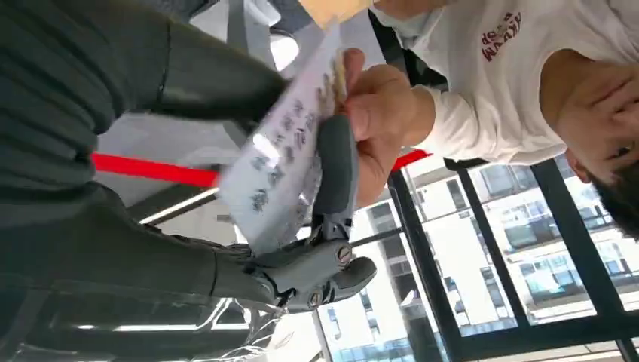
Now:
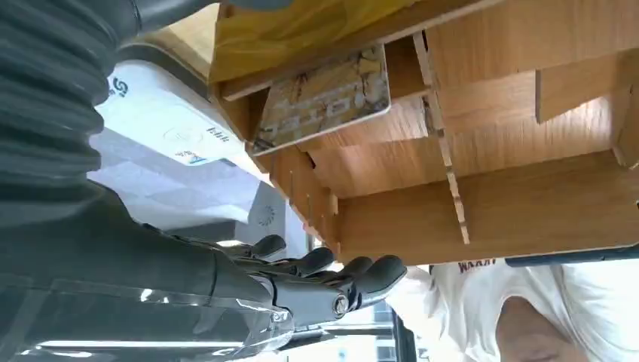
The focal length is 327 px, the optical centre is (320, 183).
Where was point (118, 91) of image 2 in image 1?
out of view
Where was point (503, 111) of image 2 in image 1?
out of view
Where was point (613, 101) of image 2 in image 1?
out of view
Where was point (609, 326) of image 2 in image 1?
out of view
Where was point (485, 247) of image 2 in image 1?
out of view
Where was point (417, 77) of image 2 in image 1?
out of view
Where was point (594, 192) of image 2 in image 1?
out of view
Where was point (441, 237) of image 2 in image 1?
out of view
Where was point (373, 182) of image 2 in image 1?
out of view
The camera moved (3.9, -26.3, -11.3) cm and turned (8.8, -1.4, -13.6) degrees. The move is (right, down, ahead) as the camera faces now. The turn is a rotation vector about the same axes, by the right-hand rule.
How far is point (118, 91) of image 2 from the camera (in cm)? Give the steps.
In image 1: out of view, so can't triangulate
Estimated depth ≈ 22.2 cm
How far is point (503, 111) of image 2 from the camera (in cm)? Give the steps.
In image 1: out of view, so can't triangulate
Estimated depth ≈ 18.5 cm
